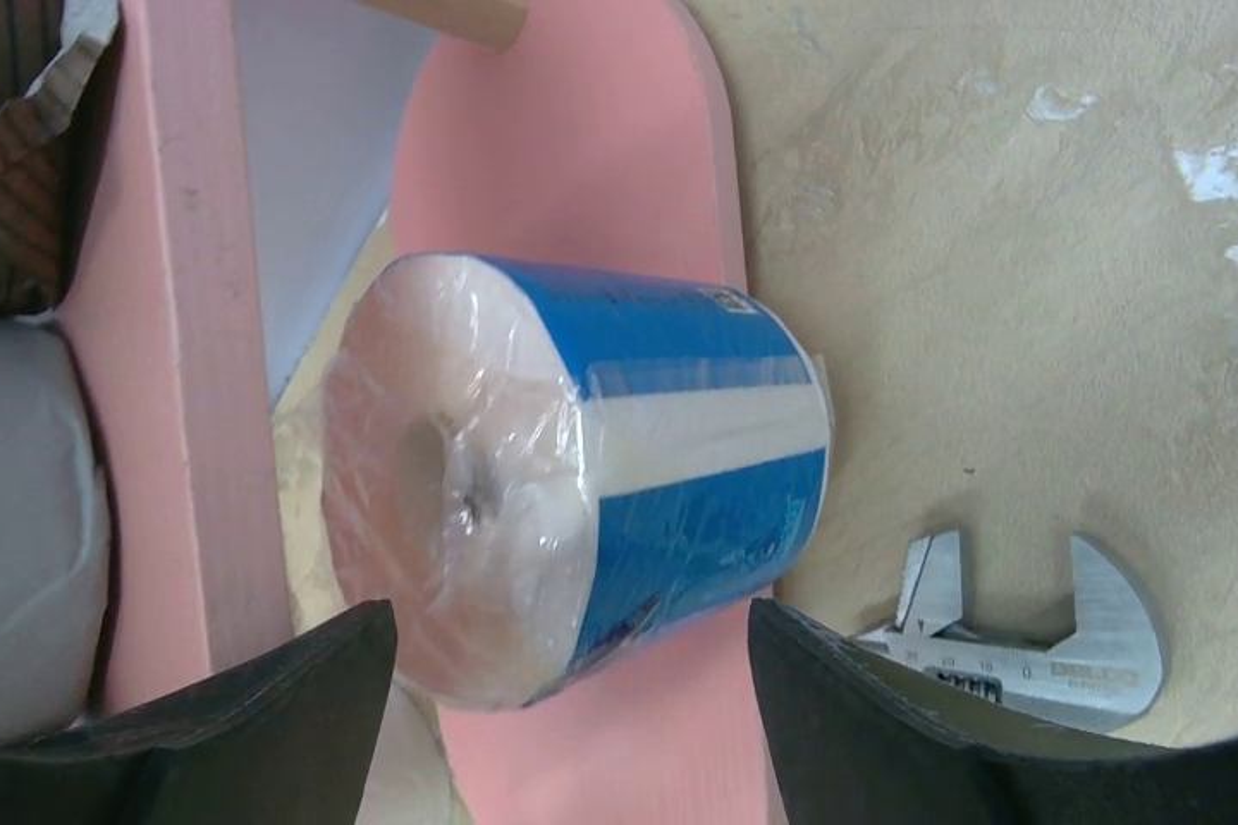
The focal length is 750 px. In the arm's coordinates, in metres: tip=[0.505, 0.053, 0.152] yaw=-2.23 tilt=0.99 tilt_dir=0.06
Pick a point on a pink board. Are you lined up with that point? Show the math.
Pink board: at (566, 153)
Going straight down, the gripper lands at: (610, 592)
Gap right in the image ≈ -0.100 m
Gap up in the image ≈ 0.130 m
Image right, in the arm's axes = (cos(yaw), sin(yaw)) = (cos(-2.23), sin(-2.23)) = (-0.612, -0.790)
Image up, in the arm's axes = (-sin(yaw), cos(yaw)) = (0.790, -0.612)
Move = gap right × image right + gap up × image up = -0.100 × (-0.612, -0.790) + 0.130 × (0.790, -0.612) = (0.164, -0.001) m
Goal = tip + move = (0.505, 0.053) + (0.164, -0.001) = (0.669, 0.052) m
Length of the move = √(0.164² + (-0.001)²) = 0.164 m
Lined up (within 0.02 m)? 0.164 ≥ 0.02, so no
